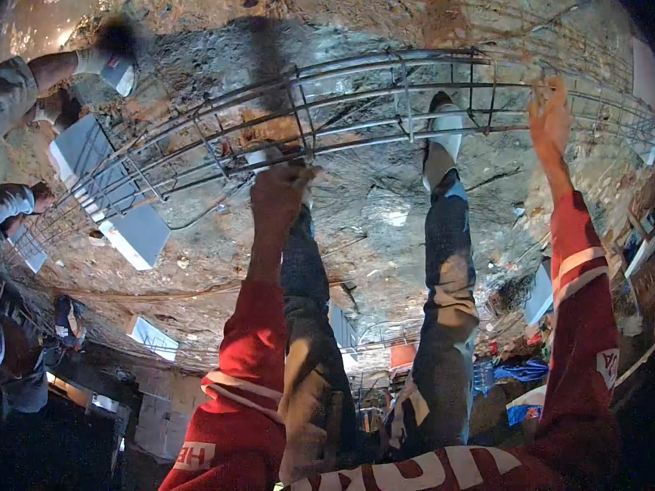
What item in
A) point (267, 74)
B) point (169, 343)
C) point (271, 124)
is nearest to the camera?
point (267, 74)

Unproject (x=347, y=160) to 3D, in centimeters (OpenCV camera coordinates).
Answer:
(6.2, -25.5, 72.5)

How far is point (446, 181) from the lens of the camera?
577 mm

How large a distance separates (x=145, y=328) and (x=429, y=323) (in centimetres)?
237.3

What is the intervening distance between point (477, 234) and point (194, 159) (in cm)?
115.2

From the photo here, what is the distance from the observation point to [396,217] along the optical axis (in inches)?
35.44

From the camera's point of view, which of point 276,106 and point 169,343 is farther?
point 169,343

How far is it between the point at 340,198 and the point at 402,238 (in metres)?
0.341

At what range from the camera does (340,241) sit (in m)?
1.016

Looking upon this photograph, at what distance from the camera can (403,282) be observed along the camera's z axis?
1.257m

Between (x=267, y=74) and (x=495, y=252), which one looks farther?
(x=495, y=252)

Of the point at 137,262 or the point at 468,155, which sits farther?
the point at 137,262

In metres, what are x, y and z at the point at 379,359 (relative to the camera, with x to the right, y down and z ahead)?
(0.523, 1.135, 2.282)

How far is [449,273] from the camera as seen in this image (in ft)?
1.594

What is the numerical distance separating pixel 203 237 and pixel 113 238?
391 mm

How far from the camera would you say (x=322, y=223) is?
92.1cm

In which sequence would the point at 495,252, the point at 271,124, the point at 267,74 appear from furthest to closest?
1. the point at 495,252
2. the point at 271,124
3. the point at 267,74

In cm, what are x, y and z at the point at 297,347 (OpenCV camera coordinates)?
(-5.5, 19.9, 46.0)

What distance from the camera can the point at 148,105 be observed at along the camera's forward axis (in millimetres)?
520

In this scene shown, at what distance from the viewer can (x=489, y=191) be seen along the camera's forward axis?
787 millimetres

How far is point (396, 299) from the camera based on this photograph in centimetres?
138.3

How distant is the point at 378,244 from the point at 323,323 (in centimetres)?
58.8

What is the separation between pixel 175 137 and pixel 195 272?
76.8 cm
